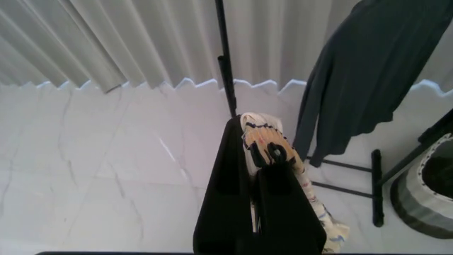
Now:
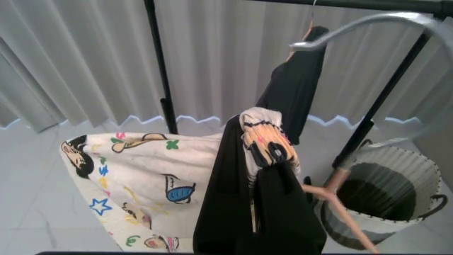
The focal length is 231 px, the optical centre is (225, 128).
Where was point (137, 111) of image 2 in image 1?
[191, 74]
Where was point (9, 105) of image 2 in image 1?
[80, 68]
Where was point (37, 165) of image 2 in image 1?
[105, 123]
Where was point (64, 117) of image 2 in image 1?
[125, 78]
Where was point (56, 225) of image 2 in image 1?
[123, 177]
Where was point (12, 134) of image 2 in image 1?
[85, 94]
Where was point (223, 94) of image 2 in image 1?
[283, 54]
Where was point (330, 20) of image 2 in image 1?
out of view
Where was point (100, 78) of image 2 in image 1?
[156, 38]
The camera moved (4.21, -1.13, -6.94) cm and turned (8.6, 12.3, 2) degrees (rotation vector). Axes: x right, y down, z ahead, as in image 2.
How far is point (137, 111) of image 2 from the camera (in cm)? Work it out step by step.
In image 1: (191, 74)
Lens distortion: small
With the camera's turn undone = (191, 74) rotated by (-8.6, -12.3, -2) degrees = (138, 110)
Shift in x = 138 - 137 = 1 px, too small to triangulate
Depth by eye ≈ 164.9 cm
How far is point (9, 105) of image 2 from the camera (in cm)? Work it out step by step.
In image 1: (80, 68)
Lens distortion: small
With the camera's turn undone = (80, 68) rotated by (-8.6, -12.3, -2) degrees = (3, 103)
Shift in x = 3 - 9 = -6 px, too small to triangulate
Depth by eye ≈ 147.3 cm
